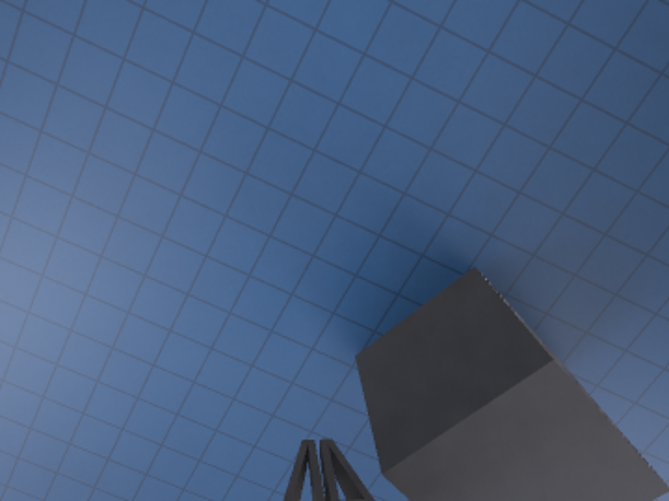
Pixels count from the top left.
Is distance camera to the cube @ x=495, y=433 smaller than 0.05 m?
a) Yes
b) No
b
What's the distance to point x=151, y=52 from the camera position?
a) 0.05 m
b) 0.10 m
b
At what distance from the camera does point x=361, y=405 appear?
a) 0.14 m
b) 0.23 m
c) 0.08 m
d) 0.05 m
a
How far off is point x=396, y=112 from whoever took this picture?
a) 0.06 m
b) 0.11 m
b
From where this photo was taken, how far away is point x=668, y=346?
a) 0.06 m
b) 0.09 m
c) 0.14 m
c
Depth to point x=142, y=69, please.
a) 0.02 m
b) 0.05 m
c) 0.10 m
c
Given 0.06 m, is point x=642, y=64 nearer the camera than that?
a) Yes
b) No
b
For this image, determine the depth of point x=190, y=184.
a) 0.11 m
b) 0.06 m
a
